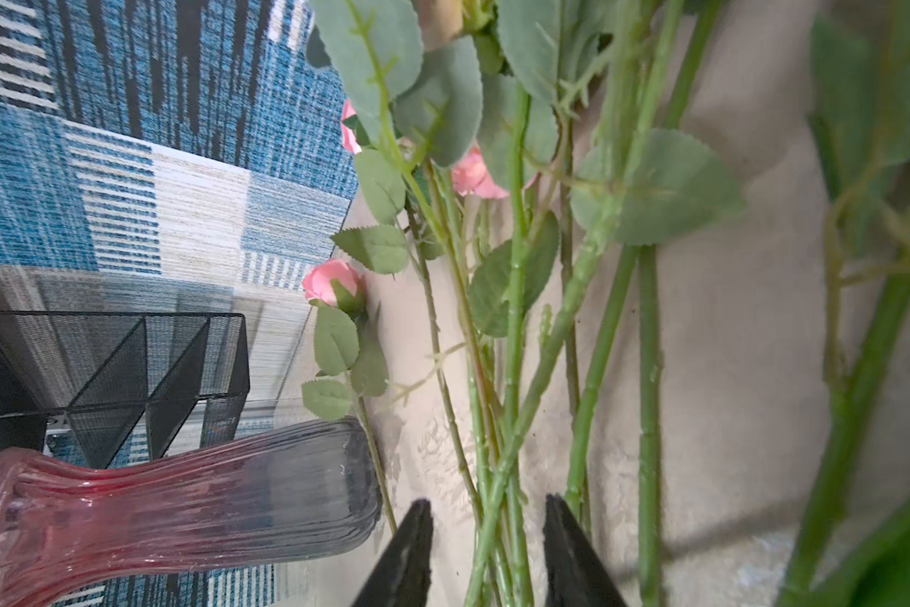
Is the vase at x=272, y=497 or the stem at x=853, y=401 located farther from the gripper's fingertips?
vase

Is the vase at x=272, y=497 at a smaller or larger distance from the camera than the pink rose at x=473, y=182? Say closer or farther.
farther

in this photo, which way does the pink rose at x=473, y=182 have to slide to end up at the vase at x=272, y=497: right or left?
left

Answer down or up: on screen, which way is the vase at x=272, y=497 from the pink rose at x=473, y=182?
down

